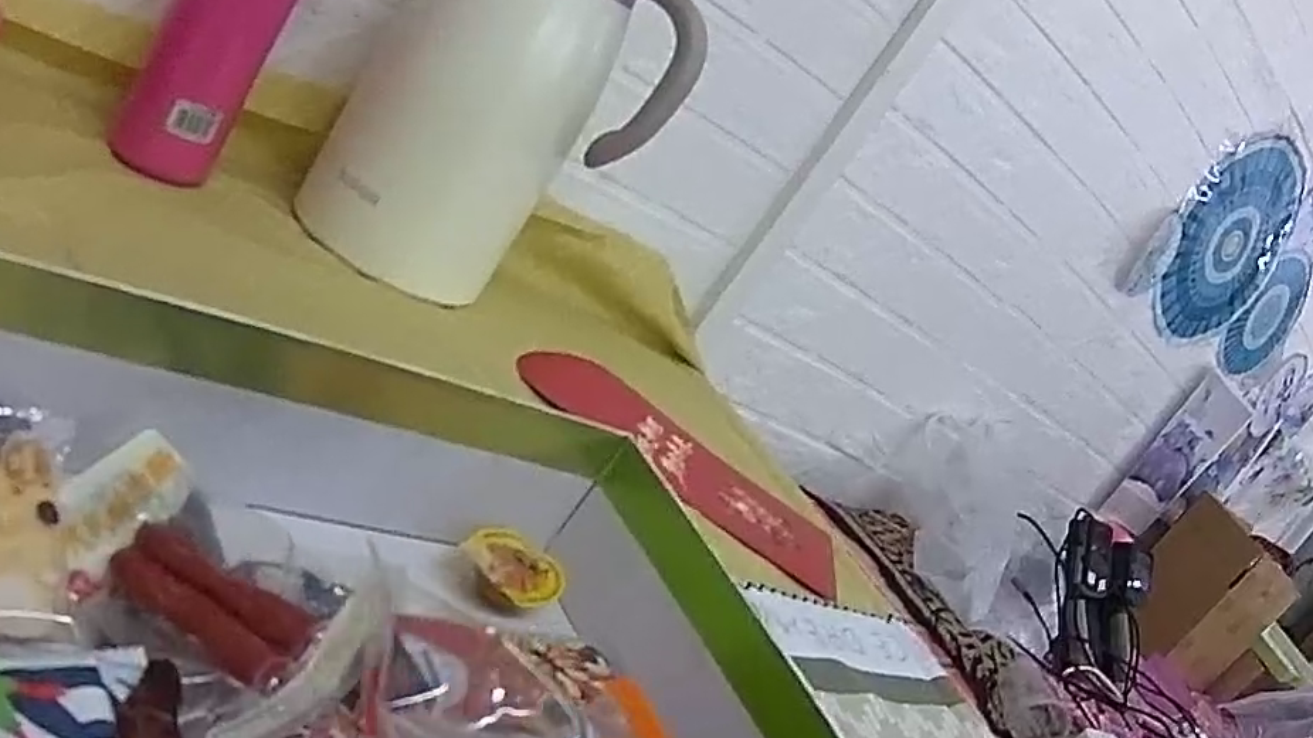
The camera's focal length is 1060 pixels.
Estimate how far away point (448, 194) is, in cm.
57.6
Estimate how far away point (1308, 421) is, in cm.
153.5
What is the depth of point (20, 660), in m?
0.209
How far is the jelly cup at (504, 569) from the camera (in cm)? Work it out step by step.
True size ≈ 4.0 cm
Edges: (462, 540), (552, 603)
Size in the image = √((552 − 462)² + (603 − 540)²) = 110 px
Depth = focal length × true size ÷ size in the image = 1060 × 4.0 ÷ 110 = 38.5 cm
